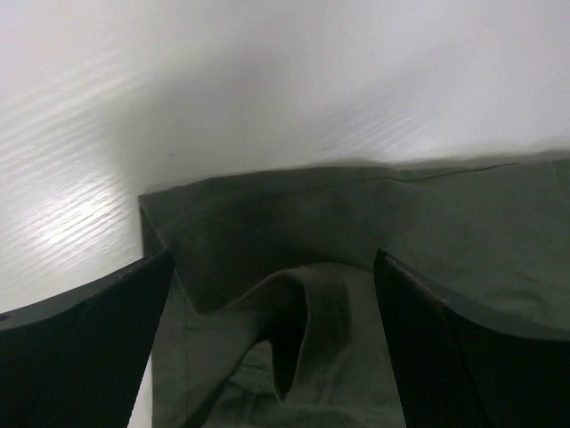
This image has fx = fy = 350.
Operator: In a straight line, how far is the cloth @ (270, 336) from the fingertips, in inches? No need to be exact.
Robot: About 3 inches from the cloth @ (270, 336).
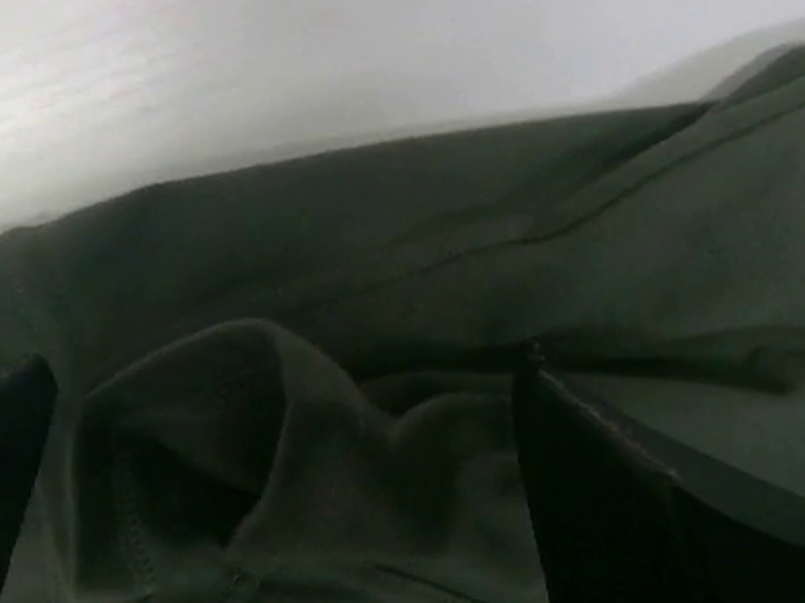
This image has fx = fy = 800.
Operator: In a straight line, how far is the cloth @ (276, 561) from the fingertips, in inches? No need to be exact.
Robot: About 2 inches from the cloth @ (276, 561).
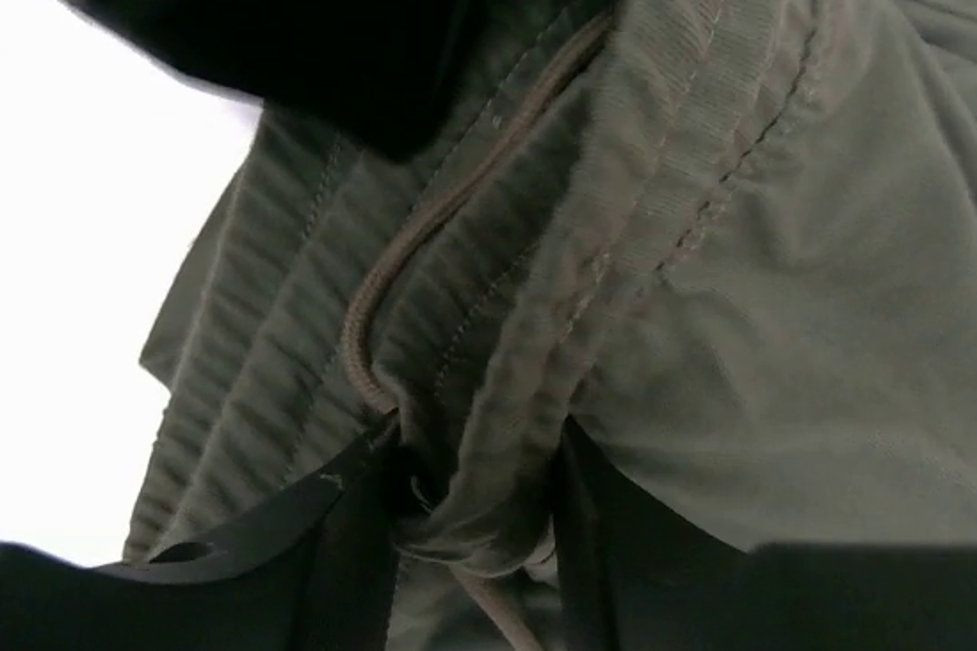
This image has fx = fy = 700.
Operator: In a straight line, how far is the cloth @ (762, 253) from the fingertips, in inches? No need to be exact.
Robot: About 3 inches from the cloth @ (762, 253).
